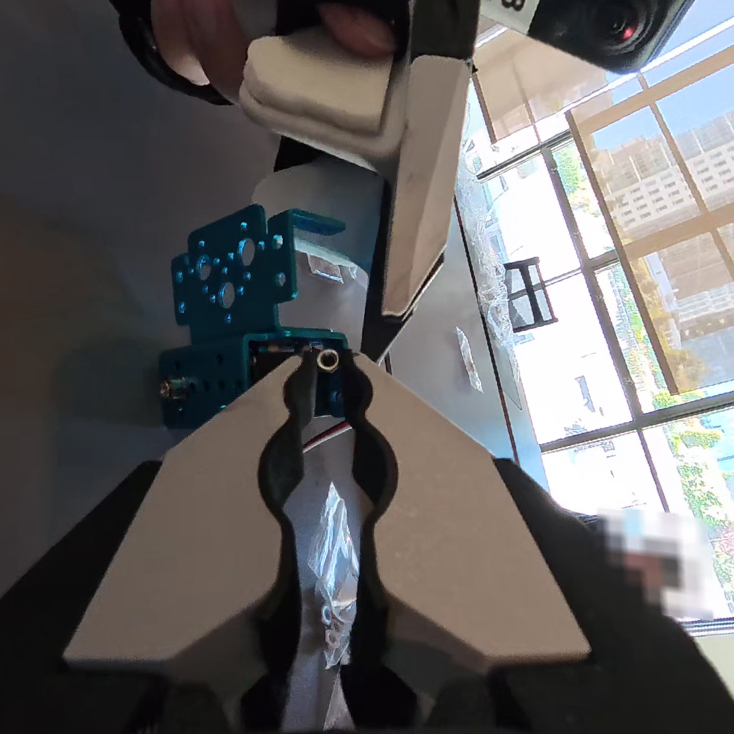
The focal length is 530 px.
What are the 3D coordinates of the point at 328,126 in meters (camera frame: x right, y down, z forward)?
(-0.011, -0.062, 0.143)

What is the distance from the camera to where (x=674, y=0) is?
0.641ft

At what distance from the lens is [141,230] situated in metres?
0.185

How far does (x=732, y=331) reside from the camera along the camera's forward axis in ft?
11.232

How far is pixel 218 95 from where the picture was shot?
0.636 feet

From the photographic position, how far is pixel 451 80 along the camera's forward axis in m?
0.138

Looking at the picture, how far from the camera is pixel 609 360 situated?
3730 millimetres

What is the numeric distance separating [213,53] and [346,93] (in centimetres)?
5.2

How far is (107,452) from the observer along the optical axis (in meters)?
0.141

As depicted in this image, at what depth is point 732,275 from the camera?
11.601 ft

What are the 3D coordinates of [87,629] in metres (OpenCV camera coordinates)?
(-0.036, 0.033, 0.063)

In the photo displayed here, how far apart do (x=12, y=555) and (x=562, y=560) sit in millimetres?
112

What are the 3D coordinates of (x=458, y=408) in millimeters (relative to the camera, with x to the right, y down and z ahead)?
(76, 38, 463)

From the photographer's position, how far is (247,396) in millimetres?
112
